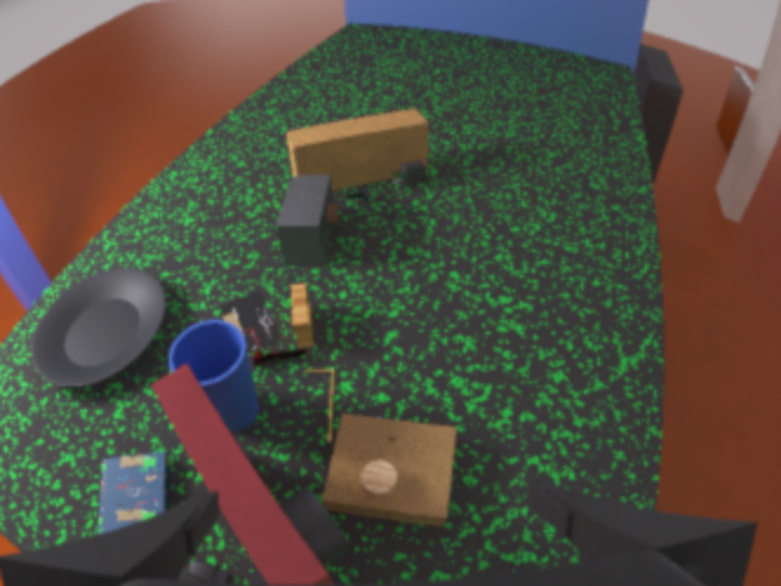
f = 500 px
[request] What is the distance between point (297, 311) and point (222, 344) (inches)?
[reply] about 4 inches
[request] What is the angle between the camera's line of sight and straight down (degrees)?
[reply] about 44 deg
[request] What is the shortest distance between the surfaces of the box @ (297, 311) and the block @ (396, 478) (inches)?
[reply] about 4 inches
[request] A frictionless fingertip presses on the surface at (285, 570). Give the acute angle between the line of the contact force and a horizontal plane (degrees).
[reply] about 90 deg
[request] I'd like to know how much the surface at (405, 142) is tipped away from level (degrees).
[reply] about 90 deg
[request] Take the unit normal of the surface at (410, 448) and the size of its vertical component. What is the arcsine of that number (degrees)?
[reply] about 90 deg
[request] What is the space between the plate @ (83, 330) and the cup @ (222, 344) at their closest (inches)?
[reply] about 4 inches
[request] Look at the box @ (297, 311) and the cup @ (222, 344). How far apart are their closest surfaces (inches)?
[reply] about 3 inches
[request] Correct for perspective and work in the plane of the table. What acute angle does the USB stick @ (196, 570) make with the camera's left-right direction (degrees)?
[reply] about 11 deg
